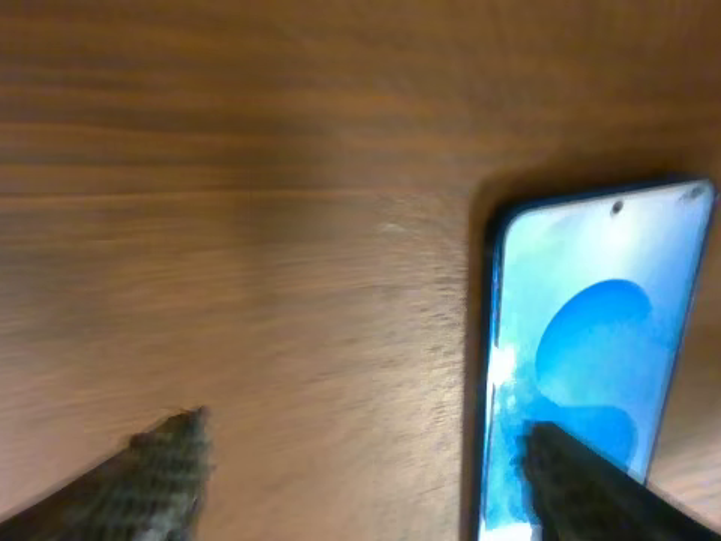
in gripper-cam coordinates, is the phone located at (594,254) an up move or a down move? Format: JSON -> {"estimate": "up"}
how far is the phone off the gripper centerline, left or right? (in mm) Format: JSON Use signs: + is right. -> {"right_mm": 64}
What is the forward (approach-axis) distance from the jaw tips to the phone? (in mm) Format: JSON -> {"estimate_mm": 57}
